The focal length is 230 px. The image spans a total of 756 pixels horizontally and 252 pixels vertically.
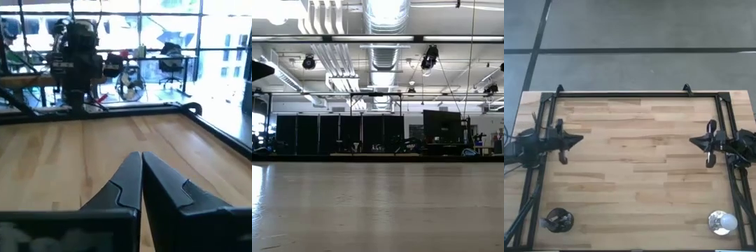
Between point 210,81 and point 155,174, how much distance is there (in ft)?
16.827

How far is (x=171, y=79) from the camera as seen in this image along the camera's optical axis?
4.717 metres

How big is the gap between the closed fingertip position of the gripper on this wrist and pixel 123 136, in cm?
51.8

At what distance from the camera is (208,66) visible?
4.760 meters

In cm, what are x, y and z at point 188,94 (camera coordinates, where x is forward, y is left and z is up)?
(440.2, -120.2, 59.9)

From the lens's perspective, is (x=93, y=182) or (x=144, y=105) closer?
(x=93, y=182)

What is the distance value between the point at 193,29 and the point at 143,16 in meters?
1.051

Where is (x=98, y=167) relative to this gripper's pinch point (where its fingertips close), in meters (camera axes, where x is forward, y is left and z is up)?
(0.365, 0.066, -0.067)

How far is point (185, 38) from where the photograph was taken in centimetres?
463.2

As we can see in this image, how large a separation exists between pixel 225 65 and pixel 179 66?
37.23 inches

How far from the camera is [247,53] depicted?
4.091m

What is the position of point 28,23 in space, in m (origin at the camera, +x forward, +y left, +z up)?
(3.821, 1.657, 1.741)

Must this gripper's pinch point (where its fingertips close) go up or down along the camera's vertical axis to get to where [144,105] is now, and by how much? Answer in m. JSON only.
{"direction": "up", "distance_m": 0.092}

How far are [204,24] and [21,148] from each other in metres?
4.841

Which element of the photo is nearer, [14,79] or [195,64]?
[14,79]

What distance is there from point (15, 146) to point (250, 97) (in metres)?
3.555

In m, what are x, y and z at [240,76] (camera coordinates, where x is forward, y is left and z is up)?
(4.738, -2.374, 1.024)

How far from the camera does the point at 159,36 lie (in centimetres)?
458.5

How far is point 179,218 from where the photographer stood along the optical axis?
0.060 m

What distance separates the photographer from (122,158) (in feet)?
1.672

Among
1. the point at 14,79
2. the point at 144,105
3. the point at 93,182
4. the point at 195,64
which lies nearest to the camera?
the point at 93,182

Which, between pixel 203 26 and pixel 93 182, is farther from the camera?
pixel 203 26

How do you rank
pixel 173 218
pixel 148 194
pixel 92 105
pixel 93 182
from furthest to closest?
pixel 92 105, pixel 93 182, pixel 148 194, pixel 173 218

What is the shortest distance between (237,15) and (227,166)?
4.972 metres

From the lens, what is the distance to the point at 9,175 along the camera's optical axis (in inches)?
17.40

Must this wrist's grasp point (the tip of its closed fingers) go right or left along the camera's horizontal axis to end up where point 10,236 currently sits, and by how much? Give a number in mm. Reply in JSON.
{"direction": "left", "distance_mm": 27}

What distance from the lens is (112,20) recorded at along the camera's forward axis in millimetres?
4417
